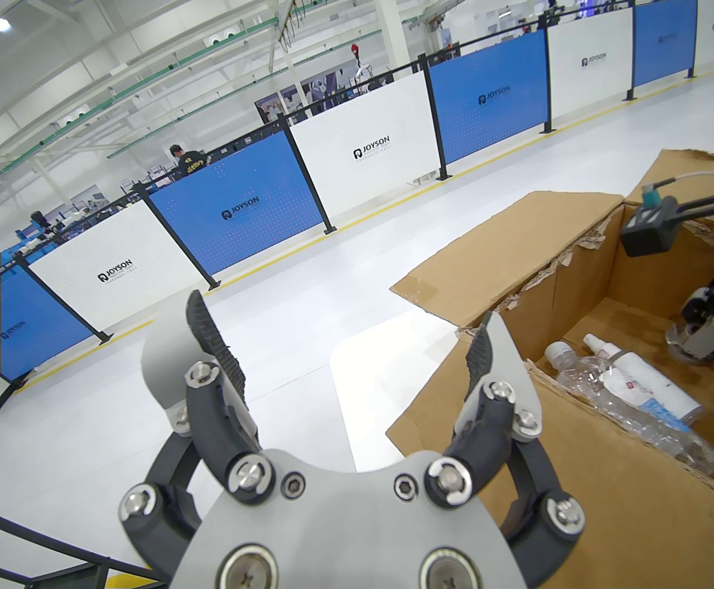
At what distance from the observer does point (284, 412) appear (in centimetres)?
131.1

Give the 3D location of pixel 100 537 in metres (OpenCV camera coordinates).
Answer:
(-1.192, 1.144, 1.133)

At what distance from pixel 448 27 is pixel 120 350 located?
1390.7 centimetres

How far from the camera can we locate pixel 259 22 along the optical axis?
6504 mm

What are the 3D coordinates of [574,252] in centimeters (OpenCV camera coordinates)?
(29.2, -6.2, 33.0)

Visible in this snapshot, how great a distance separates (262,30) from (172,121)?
11.453ft

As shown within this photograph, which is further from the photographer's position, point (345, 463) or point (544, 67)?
point (544, 67)

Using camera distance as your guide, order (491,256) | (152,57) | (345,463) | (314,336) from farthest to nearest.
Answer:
(152,57), (314,336), (345,463), (491,256)

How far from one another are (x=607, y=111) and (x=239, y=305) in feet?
15.192

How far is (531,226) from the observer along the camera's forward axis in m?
0.370

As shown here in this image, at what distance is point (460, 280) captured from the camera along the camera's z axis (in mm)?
335

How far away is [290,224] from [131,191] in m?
1.485

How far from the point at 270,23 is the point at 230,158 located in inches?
262.65

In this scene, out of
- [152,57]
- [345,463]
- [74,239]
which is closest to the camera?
[345,463]

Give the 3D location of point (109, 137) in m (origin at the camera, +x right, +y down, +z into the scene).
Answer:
(-6.746, -4.621, 7.048)

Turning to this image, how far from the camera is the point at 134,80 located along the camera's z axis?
21.114 feet

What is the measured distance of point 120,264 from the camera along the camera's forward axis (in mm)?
2610

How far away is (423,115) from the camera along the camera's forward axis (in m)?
2.569

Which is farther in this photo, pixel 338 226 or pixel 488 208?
pixel 338 226

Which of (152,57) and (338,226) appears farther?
(152,57)

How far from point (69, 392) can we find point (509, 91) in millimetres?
5248

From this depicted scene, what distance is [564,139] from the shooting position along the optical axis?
2632mm

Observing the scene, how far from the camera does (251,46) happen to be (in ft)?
22.832
